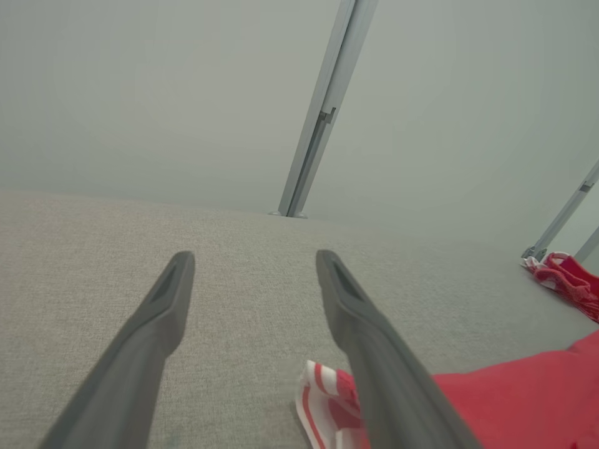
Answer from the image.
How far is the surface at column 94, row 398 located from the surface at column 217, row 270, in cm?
Roughly 22.5 cm.
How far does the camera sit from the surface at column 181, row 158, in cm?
Roughly 60.7 cm.
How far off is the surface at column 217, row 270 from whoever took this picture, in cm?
Roughly 27.4 cm.
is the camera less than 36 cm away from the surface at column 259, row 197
No.
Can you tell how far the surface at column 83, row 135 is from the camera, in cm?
Roughly 51.2 cm.
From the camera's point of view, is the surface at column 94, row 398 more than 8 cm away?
No.
